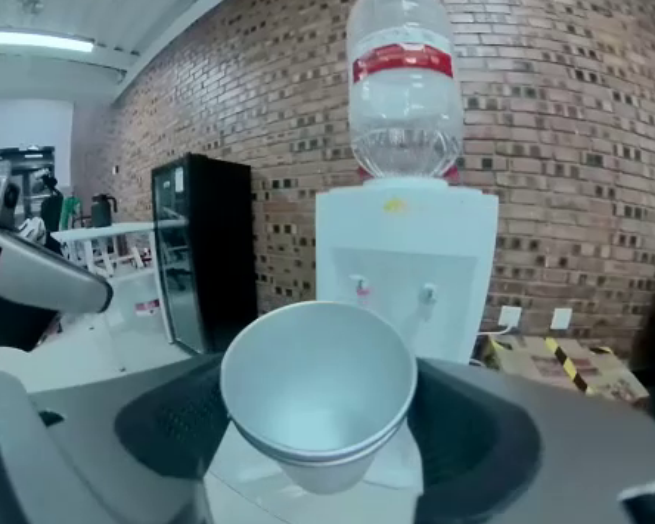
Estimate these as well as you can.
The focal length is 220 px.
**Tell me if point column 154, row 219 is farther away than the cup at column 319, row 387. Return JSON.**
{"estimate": true}

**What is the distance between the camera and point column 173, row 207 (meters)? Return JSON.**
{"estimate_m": 0.856}

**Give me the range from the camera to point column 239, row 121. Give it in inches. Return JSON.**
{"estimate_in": 42.5}

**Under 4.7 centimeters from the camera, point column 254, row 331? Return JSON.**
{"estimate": false}

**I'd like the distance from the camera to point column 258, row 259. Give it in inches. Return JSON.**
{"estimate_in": 49.0}

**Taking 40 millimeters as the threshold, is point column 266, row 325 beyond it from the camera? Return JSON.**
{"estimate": true}

